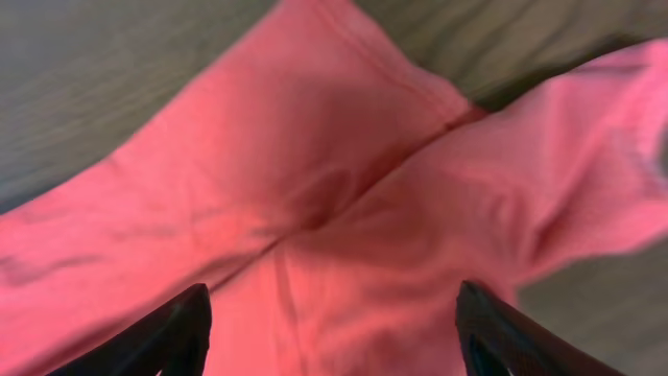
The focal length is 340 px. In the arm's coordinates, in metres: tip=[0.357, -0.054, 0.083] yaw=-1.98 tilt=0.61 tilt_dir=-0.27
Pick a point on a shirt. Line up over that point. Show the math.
Shirt: at (314, 157)
Where the gripper would land: (348, 278)
Gap right in the picture ≈ -0.019 m
Gap up in the picture ≈ 0.069 m
Picture right, in the arm's axes = (cos(yaw), sin(yaw)) = (cos(-1.98), sin(-1.98)) = (-0.398, -0.917)
Picture up, in the arm's axes = (-sin(yaw), cos(yaw)) = (0.917, -0.398)
Move = gap right · picture right + gap up · picture up = -0.019 · (-0.398, -0.917) + 0.069 · (0.917, -0.398) = (0.071, -0.010) m
New position = tip + move = (0.357, -0.054) + (0.071, -0.010) = (0.428, -0.064) m
Length of the move = √(0.071² + (-0.010)²) = 0.072 m
Lined up already (within 0.02 m)? 0.072 ≥ 0.02, so no
